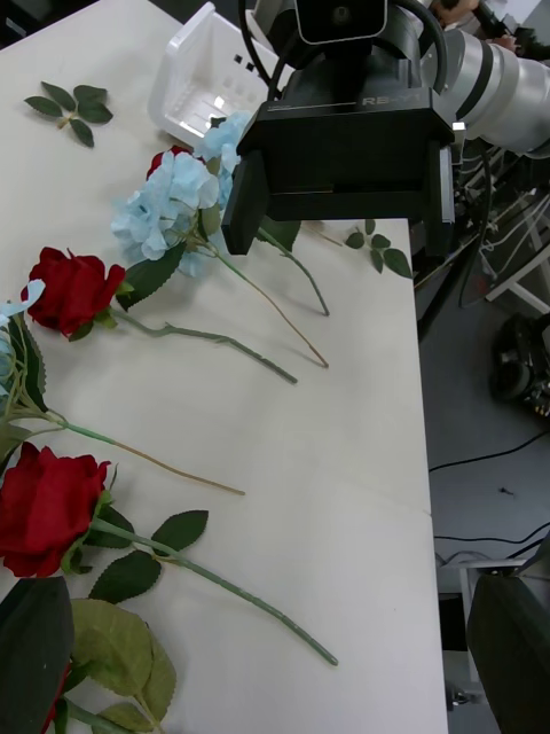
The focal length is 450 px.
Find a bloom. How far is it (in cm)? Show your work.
Location: (73, 291)
Edges: (31, 273), (107, 307)
Size in pixels = √((107 - 31)² + (307 - 273)²) = 83 px
Physical size ≈ 7.3 cm
Depth = focal length · physical size / size in pixels = 450 · 7.3 / 83 = 39.6 cm
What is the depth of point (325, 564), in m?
0.43
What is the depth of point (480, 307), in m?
2.67
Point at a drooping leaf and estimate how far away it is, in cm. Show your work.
Location: (120, 650)
Edges: (112, 606), (112, 690)
Size in pixels = 690 - 606 = 84 px
Physical size ≈ 5.2 cm
Depth = focal length · physical size / size in pixels = 450 · 5.2 / 84 = 27.9 cm
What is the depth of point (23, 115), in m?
0.56
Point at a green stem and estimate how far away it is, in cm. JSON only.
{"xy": [96, 523], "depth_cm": 31.7}
